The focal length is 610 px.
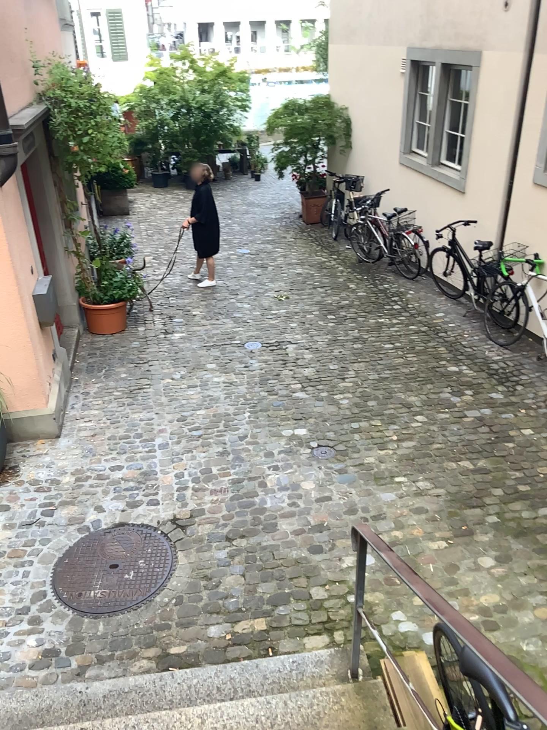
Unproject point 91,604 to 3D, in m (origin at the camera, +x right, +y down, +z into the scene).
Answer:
(-1.00, 1.37, 3.36)

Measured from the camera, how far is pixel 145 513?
4.02 meters

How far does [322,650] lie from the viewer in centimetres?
297

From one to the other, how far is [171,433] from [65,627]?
188cm

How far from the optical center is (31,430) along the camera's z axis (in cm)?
473

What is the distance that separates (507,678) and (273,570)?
2.42 meters

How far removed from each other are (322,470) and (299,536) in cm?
70

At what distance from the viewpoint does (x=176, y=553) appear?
3.69 meters

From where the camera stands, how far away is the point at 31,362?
458 cm

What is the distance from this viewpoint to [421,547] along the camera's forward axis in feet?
11.9

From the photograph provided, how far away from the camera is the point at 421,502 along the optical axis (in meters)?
4.02

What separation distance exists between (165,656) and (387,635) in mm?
1149

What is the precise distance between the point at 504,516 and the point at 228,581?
5.86 feet

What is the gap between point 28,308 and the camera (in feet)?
14.7

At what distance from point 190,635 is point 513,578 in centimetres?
179

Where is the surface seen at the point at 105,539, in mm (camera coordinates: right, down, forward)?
(-1052, 1146, 3820)

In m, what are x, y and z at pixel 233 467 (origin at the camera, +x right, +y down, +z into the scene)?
(-0.28, 0.81, 4.44)

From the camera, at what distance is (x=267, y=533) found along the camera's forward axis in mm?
3812
